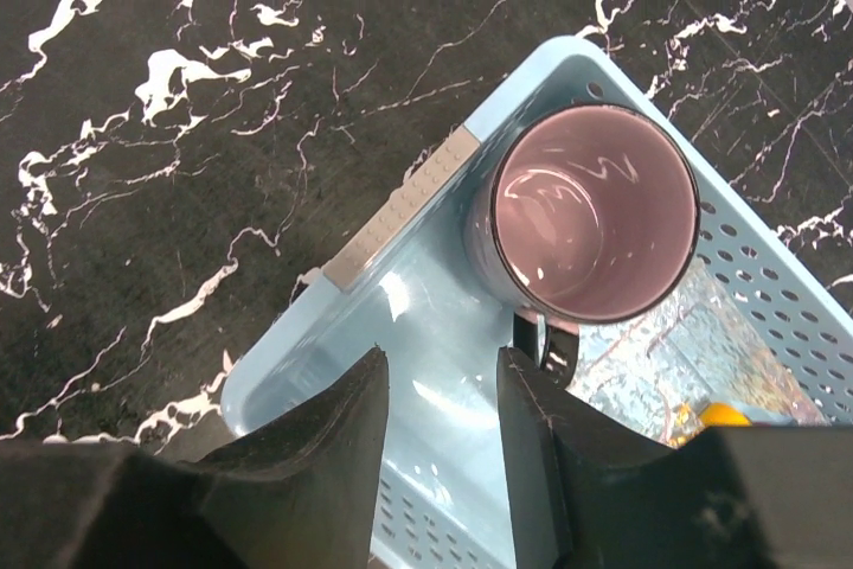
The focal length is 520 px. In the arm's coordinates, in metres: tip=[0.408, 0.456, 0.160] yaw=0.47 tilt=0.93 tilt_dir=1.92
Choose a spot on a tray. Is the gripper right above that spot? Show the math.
Tray: pixel (398, 296)
Spot straight below the gripper: (404, 335)
Offset right in the picture: about -0.003 m
Offset up in the picture: about 0.022 m
Picture right, in the arm's axes = (cos(yaw), sin(yaw)) = (cos(0.47), sin(0.47)) = (0.892, 0.453)
Picture up, in the arm's axes = (-sin(yaw), cos(yaw)) = (-0.453, 0.892)
Move = offset right * picture right + offset up * picture up = -0.003 * (0.892, 0.453) + 0.022 * (-0.453, 0.892) = (-0.013, 0.018) m
Target = tip + move = (0.408, 0.456) + (-0.013, 0.018) = (0.395, 0.474) m
Length of the move = sqrt((-0.013)^2 + 0.018^2) = 0.022 m
Lined up (within 0.02 m)? 0.022 >= 0.02, so no
